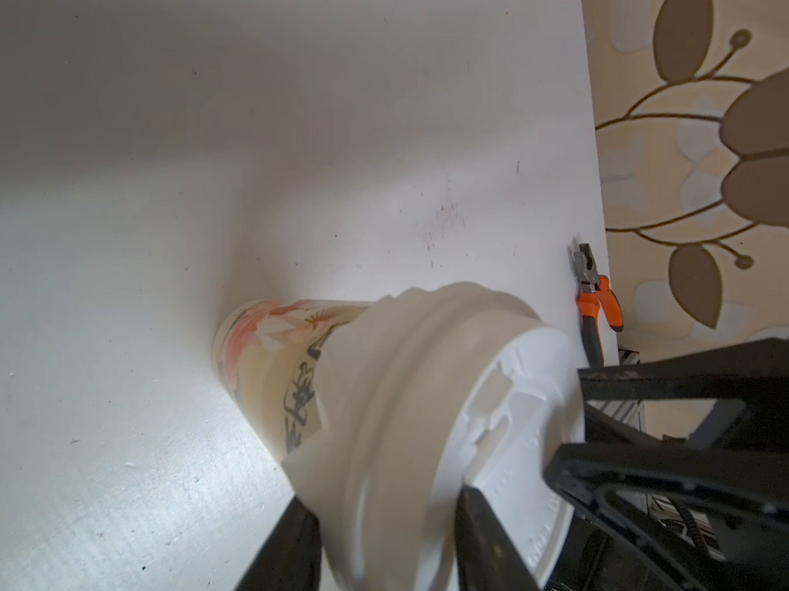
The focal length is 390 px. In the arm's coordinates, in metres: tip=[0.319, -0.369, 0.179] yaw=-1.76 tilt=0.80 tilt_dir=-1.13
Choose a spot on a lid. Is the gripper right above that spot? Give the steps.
Lid: pixel (434, 401)
Spot straight below the gripper: (388, 508)
Gap right in the picture ≈ 0.001 m
Gap up in the picture ≈ 0.029 m
Picture right, in the arm's axes = (cos(yaw), sin(yaw)) = (cos(-1.76), sin(-1.76)) = (-0.188, -0.982)
Picture up, in the arm's axes = (-sin(yaw), cos(yaw)) = (0.982, -0.188)
Move = gap right × picture right + gap up × picture up = 0.001 × (-0.188, -0.982) + 0.029 × (0.982, -0.188) = (0.028, -0.006) m
Goal = tip + move = (0.319, -0.369) + (0.028, -0.006) = (0.347, -0.375) m
Length of the move = √(0.028² + (-0.006)²) = 0.029 m
Lined up (within 0.02 m)? 0.029 ≥ 0.02, so no
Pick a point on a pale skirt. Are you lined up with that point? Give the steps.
Pale skirt: pixel (315, 484)
Spot straight below the gripper: (388, 508)
Gap right in the picture ≈ -0.017 m
Gap up in the picture ≈ 0.009 m
Picture right, in the arm's axes = (cos(yaw), sin(yaw)) = (cos(-1.76), sin(-1.76)) = (-0.188, -0.982)
Picture up, in the arm's axes = (-sin(yaw), cos(yaw)) = (0.982, -0.188)
Move = gap right × picture right + gap up × picture up = -0.017 × (-0.188, -0.982) + 0.009 × (0.982, -0.188) = (0.012, 0.015) m
Goal = tip + move = (0.319, -0.369) + (0.012, 0.015) = (0.331, -0.354) m
Length of the move = √(0.012² + 0.015²) = 0.019 m
Lined up (within 0.02 m)? 0.019 < 0.02, so yes
